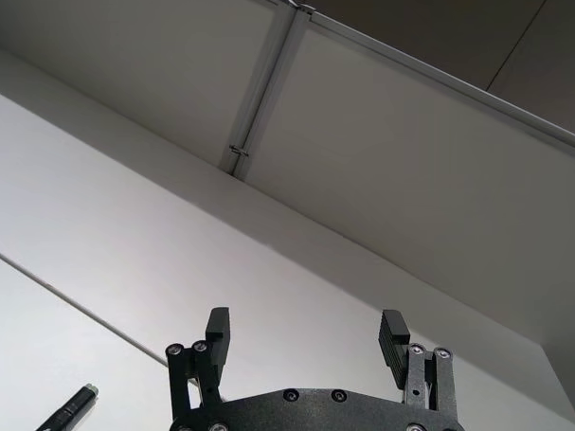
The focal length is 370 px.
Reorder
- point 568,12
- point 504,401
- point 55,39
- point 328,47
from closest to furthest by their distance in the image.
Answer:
1. point 504,401
2. point 328,47
3. point 55,39
4. point 568,12

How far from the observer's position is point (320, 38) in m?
0.709

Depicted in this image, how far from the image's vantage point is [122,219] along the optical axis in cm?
55.8

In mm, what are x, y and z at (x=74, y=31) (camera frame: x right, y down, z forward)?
(-497, -428, 859)

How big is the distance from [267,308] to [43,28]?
0.880 m

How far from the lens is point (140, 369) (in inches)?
14.11

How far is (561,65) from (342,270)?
6.318 feet

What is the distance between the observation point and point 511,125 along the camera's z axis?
0.661 m

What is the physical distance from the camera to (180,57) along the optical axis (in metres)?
0.803

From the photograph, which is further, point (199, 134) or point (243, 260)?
point (199, 134)

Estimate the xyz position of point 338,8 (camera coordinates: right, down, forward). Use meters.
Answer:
(0.293, -1.186, 2.138)

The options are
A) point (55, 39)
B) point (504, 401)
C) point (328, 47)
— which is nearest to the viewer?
point (504, 401)

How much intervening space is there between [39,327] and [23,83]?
701 mm

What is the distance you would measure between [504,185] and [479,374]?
1.131 ft

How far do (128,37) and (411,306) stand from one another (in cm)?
82.5

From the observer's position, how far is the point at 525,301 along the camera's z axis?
2.502 feet

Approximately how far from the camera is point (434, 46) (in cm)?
203.4

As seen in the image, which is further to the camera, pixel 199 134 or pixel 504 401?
pixel 199 134

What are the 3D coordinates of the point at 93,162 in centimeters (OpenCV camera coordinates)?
(-34.8, -9.5, 66.0)

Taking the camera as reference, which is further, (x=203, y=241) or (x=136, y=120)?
(x=136, y=120)

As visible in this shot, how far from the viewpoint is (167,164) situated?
77.6 cm

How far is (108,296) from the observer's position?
0.420 m

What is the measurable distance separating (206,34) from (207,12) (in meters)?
0.041
